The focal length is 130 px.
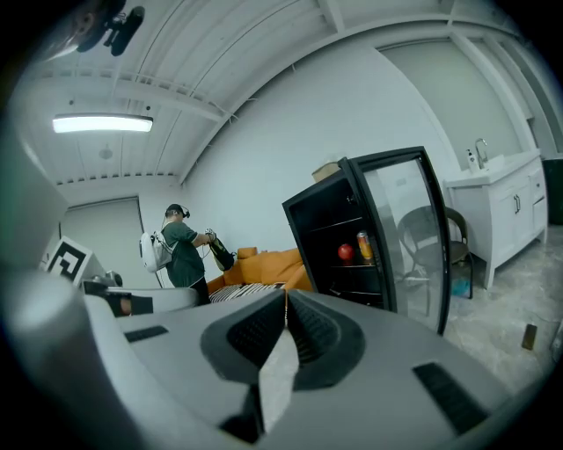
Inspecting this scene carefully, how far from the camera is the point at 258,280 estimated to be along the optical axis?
150.4 centimetres

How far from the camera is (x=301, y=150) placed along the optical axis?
122.5 centimetres

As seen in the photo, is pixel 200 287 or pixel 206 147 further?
pixel 206 147

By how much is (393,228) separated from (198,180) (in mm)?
2883

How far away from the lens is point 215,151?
6.109 ft

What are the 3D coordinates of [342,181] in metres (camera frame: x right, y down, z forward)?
(0.182, -0.138, 0.398)

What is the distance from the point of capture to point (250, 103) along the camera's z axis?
1.430 meters

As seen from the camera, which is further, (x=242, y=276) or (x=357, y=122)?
(x=242, y=276)

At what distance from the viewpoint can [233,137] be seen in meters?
1.642

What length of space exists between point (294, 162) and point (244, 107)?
1242mm

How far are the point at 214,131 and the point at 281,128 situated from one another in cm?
117.3

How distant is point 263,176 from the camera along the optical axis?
149.0cm

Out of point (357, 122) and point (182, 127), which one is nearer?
point (357, 122)

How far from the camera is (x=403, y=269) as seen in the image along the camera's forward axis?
0.346m

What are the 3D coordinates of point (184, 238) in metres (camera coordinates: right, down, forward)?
(-0.978, 0.138, 1.087)

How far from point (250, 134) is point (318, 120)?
0.902m

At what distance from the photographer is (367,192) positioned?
0.992 feet
